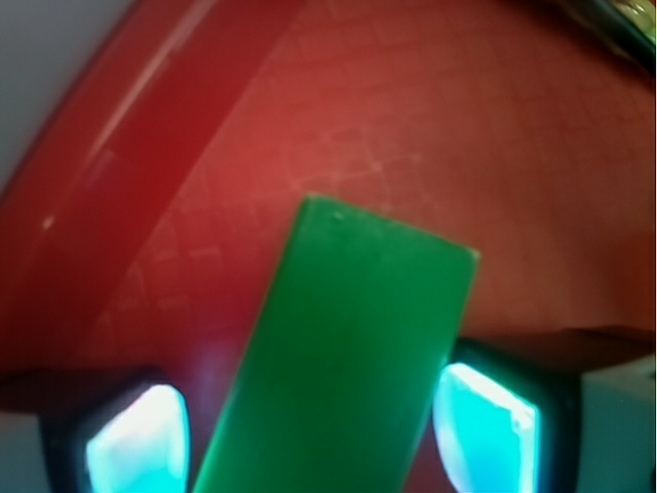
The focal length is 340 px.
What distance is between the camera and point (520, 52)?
3.88 inches

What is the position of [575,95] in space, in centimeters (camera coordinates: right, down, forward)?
(8.2, -4.9, 9.8)

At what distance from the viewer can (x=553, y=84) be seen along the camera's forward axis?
0.098 meters

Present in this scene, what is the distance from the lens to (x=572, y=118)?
96 millimetres

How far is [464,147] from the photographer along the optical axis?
8.9 centimetres

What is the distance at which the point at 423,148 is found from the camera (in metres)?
0.089

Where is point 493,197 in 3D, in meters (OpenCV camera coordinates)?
(0.048, -0.014, 0.087)

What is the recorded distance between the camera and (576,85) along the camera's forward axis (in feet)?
0.321

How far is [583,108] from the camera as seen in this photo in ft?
0.319

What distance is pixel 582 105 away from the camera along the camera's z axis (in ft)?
0.319
